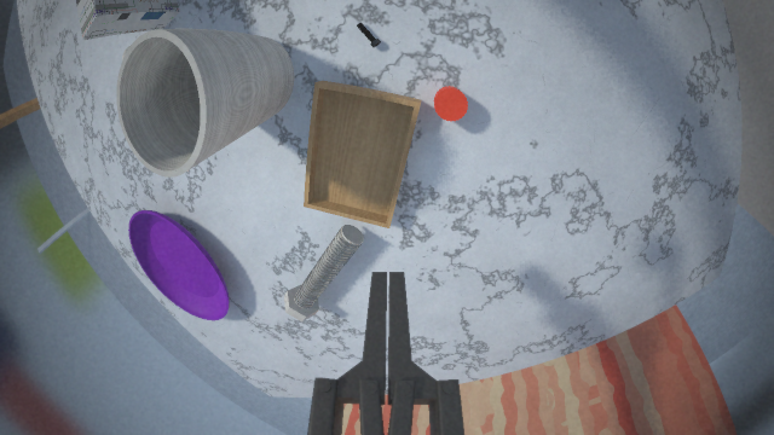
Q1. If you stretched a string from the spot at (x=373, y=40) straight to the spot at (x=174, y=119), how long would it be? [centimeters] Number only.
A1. 13.0

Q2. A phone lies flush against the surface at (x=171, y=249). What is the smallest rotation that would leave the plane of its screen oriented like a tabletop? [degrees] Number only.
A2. 0

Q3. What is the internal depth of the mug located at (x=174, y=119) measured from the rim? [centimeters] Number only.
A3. 8.7

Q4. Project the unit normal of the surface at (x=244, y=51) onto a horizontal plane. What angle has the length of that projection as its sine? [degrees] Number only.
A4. 87

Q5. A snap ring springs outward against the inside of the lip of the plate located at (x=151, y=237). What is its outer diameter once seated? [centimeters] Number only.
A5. 16.1

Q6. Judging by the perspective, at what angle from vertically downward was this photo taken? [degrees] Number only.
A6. 32

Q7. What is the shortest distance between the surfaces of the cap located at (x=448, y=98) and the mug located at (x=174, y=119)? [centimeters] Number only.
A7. 9.2

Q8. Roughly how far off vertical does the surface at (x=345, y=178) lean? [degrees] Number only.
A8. 90

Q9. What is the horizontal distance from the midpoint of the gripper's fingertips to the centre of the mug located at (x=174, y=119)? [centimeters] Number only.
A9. 13.7

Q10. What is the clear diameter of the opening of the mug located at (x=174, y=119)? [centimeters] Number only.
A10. 6.5

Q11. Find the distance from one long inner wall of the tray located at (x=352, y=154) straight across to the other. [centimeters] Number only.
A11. 5.9

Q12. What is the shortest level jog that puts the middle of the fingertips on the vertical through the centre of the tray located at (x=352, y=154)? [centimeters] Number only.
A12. 4.3

